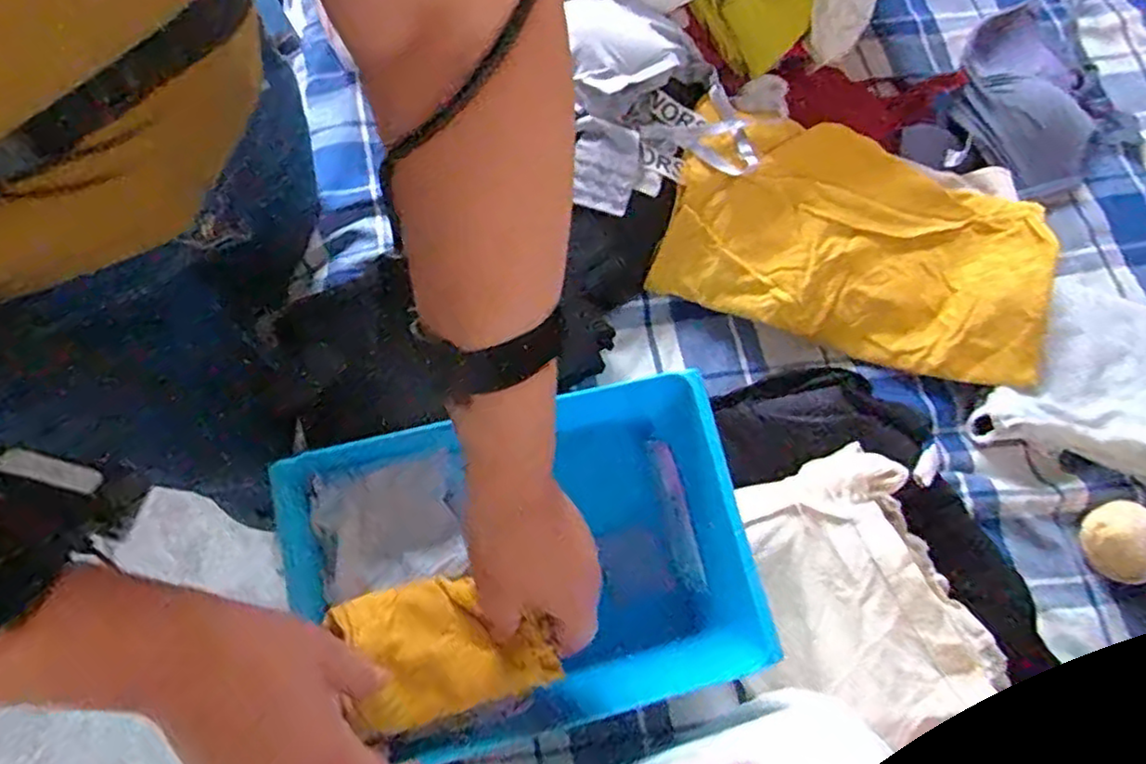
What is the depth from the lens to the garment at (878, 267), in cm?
60.7
